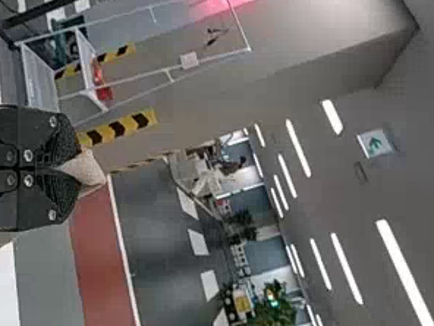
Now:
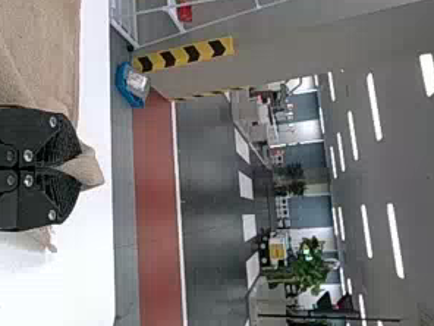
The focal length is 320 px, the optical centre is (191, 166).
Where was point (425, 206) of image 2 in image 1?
[362, 230]
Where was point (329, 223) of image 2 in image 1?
[286, 263]
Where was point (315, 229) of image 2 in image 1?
[275, 271]
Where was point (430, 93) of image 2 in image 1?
[338, 131]
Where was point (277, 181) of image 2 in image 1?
[229, 230]
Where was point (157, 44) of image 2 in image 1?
[82, 125]
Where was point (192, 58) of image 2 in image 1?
[118, 132]
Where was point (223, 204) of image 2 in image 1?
[177, 267]
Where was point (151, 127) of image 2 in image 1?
[88, 204]
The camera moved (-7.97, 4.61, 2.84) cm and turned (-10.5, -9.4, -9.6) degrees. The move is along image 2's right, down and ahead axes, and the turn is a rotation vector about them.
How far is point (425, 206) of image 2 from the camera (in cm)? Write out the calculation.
In image 1: (362, 230)
Lens distortion: small
Without the rotation = (362, 230) rotated by (10.5, 9.4, 9.6) degrees = (420, 208)
Disparity in x = 420 - 425 = -5 px, too small to triangulate
Depth ≈ 408.8 cm
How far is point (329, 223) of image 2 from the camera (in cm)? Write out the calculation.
In image 1: (286, 263)
Lens distortion: small
Without the rotation = (286, 263) rotated by (10.5, 9.4, 9.6) degrees = (327, 225)
Disparity in x = 327 - 329 = -2 px, too small to triangulate
Depth ≈ 1395.9 cm
